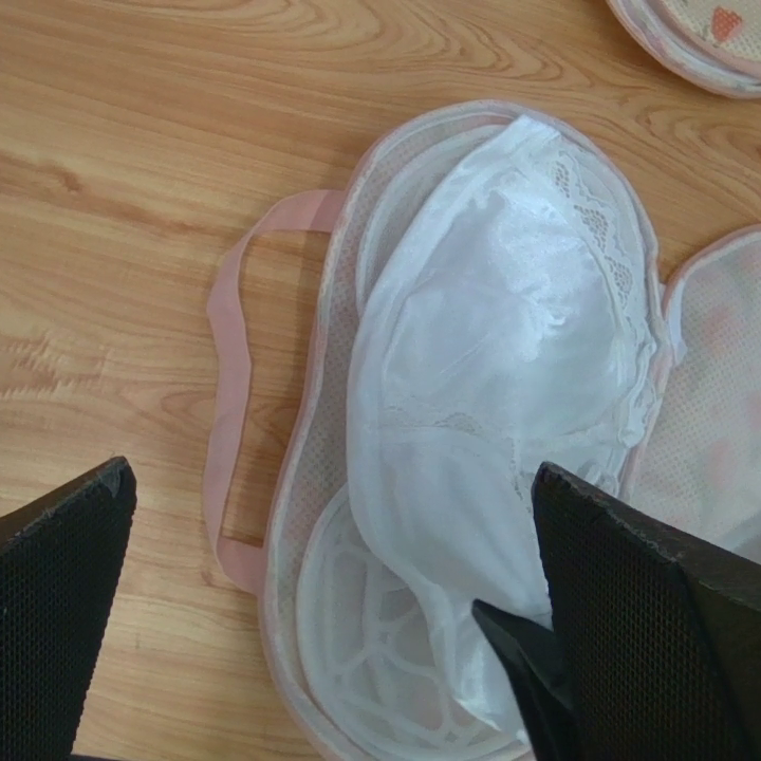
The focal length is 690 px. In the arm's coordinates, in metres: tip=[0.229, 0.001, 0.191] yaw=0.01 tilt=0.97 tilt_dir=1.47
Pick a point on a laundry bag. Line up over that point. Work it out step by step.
Laundry bag: pixel (727, 392)
Where the gripper would land: (272, 459)
Gap right in the image ≈ 0.241 m
Gap up in the image ≈ 0.038 m
Image right, in the arm's axes = (cos(yaw), sin(yaw)) = (cos(0.01), sin(0.01)) = (1.000, 0.010)
Image up, in the arm's axes = (-sin(yaw), cos(yaw)) = (-0.010, 1.000)
Move = gap right × image right + gap up × image up = 0.241 × (1.000, 0.010) + 0.038 × (-0.010, 1.000) = (0.241, 0.040) m
Target = tip + move = (0.229, 0.001) + (0.241, 0.040) = (0.470, 0.041) m
Distance to move = √(0.241² + 0.040²) = 0.244 m
Lined up to begin with (within 0.02 m)? 0.244 ≥ 0.02, so no
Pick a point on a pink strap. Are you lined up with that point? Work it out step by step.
Pink strap: pixel (309, 209)
Where the gripper would land: (272, 459)
Gap right in the image ≈ 0.015 m
Gap up in the image ≈ 0.124 m
Image right, in the arm's axes = (cos(yaw), sin(yaw)) = (cos(0.01), sin(0.01)) = (1.000, 0.010)
Image up, in the arm's axes = (-sin(yaw), cos(yaw)) = (-0.010, 1.000)
Move = gap right × image right + gap up × image up = 0.015 × (1.000, 0.010) + 0.124 × (-0.010, 1.000) = (0.014, 0.124) m
Target = tip + move = (0.229, 0.001) + (0.014, 0.124) = (0.243, 0.125) m
Distance to move = √(0.014² + 0.124²) = 0.125 m
Lined up (within 0.02 m)? 0.125 ≥ 0.02, so no
